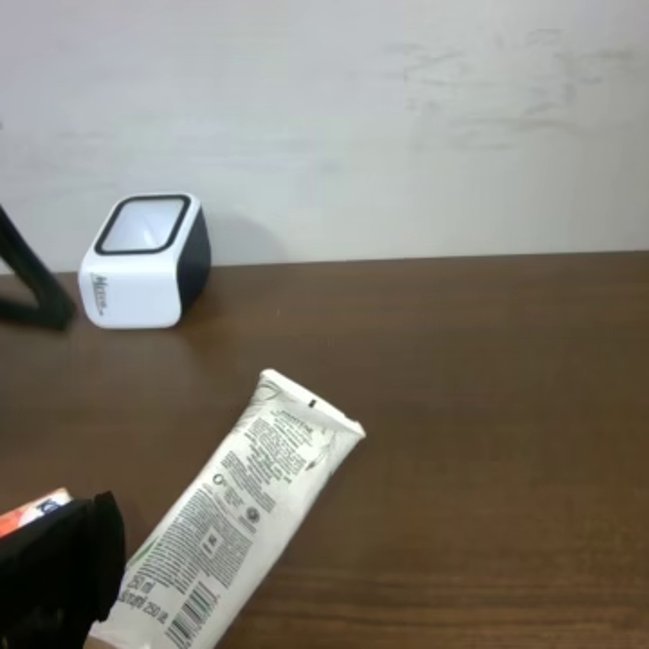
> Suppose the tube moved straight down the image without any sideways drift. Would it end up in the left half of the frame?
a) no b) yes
b
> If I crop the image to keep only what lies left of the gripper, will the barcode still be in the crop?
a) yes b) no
a
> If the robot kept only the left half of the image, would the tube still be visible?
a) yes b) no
a
